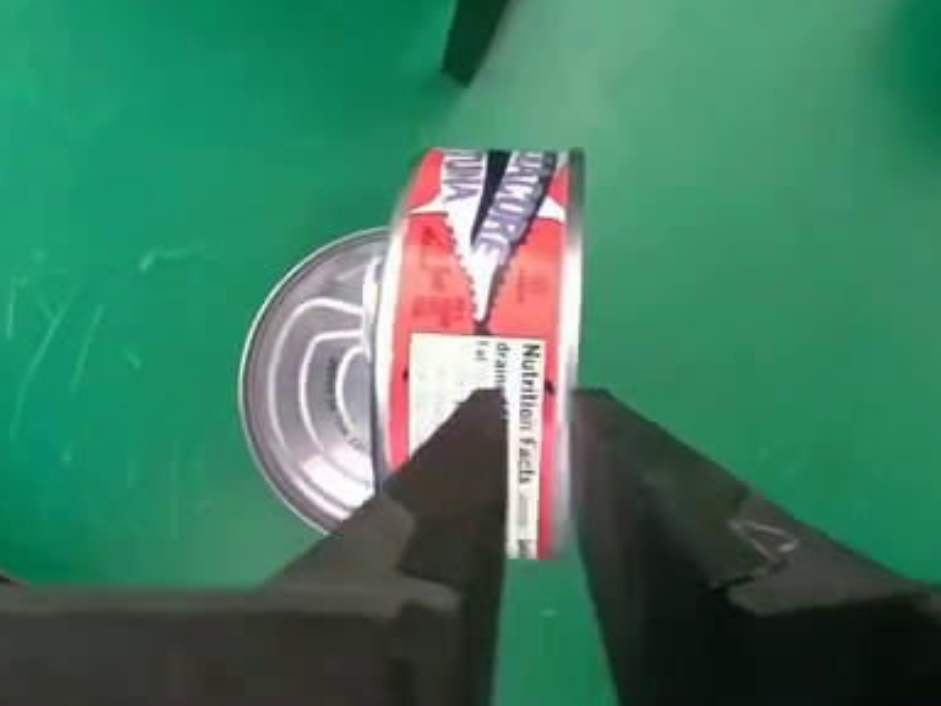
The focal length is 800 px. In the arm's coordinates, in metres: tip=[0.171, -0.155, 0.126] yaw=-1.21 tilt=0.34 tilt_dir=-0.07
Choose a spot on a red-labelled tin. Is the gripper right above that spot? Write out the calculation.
Red-labelled tin: at (498, 327)
Spot straight below the gripper: (517, 399)
Offset right in the image ≈ -0.002 m
Offset up in the image ≈ 0.011 m
Image right, in the arm's axes = (cos(yaw), sin(yaw)) = (cos(-1.21), sin(-1.21)) = (0.353, -0.936)
Image up, in the arm's axes = (-sin(yaw), cos(yaw)) = (0.936, 0.353)
Move = offset right · image right + offset up · image up = -0.002 · (0.353, -0.936) + 0.011 · (0.936, 0.353) = (0.010, 0.006) m
Target = tip + move = (0.171, -0.155) + (0.010, 0.006) = (0.181, -0.149) m
Distance to move = √(0.010² + 0.006²) = 0.012 m
Lined up (within 0.02 m)? 0.012 < 0.02, so yes
